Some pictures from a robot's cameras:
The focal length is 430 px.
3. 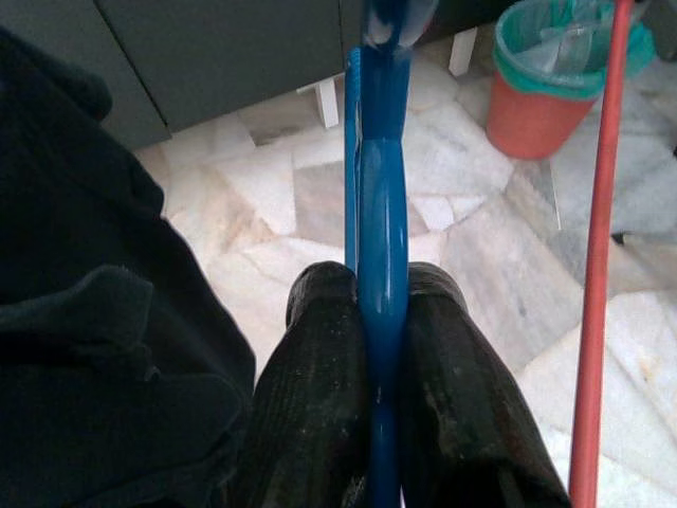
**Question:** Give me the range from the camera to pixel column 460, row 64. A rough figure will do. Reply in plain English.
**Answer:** The distance between the lens and pixel column 460, row 64 is 45 in.

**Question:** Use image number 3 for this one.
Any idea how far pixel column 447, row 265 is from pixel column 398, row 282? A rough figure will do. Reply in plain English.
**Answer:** The distance of pixel column 447, row 265 from pixel column 398, row 282 is about 34 in.

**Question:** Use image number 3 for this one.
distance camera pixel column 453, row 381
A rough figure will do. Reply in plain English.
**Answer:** Along the camera's viewing axis, pixel column 453, row 381 is 2 in out.

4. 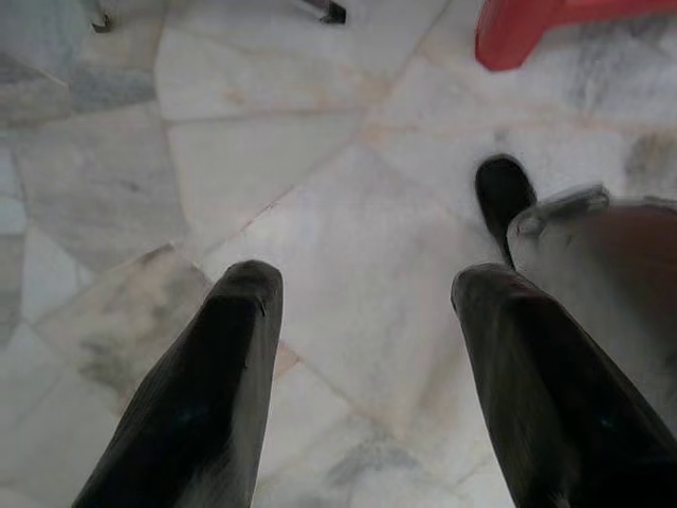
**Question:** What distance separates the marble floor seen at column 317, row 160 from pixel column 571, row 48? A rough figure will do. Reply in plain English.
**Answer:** The Euclidean distance from the marble floor seen at column 317, row 160 to pixel column 571, row 48 measures 15 in.

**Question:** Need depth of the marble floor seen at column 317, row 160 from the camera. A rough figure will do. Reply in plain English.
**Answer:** The camera sees the marble floor seen at column 317, row 160 at a depth of 26 in.

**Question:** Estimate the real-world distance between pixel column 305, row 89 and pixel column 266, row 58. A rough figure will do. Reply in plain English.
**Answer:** The estimated distance from pixel column 266, row 58 to pixel column 305, row 89 is 3 in.

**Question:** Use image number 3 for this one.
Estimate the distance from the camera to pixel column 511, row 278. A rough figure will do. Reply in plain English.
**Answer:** Looking through the camera, pixel column 511, row 278 is about 35 in away.

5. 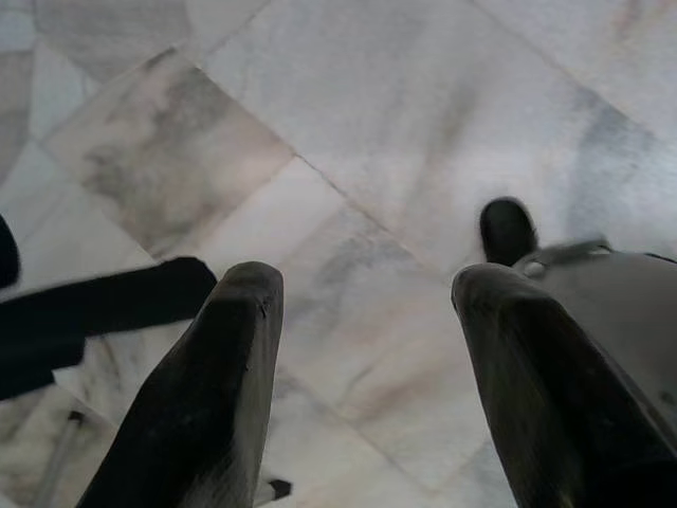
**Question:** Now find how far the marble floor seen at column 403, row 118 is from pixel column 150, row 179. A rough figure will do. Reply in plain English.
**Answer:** The distance from pixel column 150, row 179 to the marble floor seen at column 403, row 118 is 17 in.

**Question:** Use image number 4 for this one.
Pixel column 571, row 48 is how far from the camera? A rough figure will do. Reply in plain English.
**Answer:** The camera sees pixel column 571, row 48 at a depth of 23 in.

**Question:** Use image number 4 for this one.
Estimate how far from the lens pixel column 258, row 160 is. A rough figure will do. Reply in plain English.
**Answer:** Pixel column 258, row 160 sits 27 in from the camera.

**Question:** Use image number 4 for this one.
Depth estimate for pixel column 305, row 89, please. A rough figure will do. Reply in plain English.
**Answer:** The camera's distance to pixel column 305, row 89 comes out to 26 in.

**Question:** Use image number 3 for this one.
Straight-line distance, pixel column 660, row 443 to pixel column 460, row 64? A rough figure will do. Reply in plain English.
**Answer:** From pixel column 660, row 443 to pixel column 460, row 64 it is 38 in.

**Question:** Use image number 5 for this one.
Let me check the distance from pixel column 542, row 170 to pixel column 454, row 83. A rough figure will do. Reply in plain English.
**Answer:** The estimated distance from pixel column 454, row 83 to pixel column 542, row 170 is 7 in.

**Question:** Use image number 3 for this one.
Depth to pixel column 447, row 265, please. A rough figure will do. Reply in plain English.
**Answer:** The distance between the lens and pixel column 447, row 265 is 36 in.

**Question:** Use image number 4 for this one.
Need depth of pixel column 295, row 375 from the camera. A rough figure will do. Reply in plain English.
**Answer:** Pixel column 295, row 375 appears at a camera distance of 27 in.

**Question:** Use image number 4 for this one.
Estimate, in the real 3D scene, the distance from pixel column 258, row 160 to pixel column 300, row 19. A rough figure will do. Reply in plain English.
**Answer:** From pixel column 258, row 160 to pixel column 300, row 19 it is 9 in.

